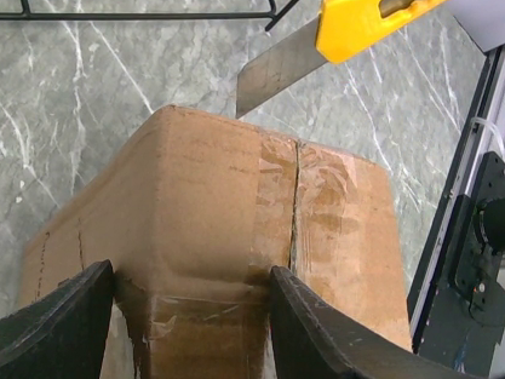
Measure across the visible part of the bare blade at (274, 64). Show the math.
Actual size ≈ 1.3 cm
Edge pixels: (266, 50), (289, 86)
Size in the image = √((289 - 266)² + (86 - 50)²) = 43 px
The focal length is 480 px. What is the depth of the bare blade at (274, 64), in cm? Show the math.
Distance = focal length × actual size / size in the image = 480 × 1.3 / 43 = 14.5 cm
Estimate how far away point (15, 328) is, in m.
0.092
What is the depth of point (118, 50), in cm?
37.2
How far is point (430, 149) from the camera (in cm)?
55.0
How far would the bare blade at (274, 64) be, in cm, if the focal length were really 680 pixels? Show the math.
Distance = focal length × actual size / size in the image = 680 × 1.3 / 43 = 20.6 cm
